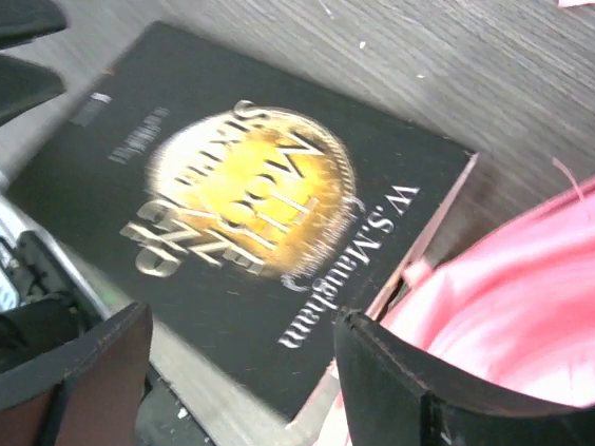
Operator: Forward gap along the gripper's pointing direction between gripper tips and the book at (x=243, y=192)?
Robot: About 100 mm.
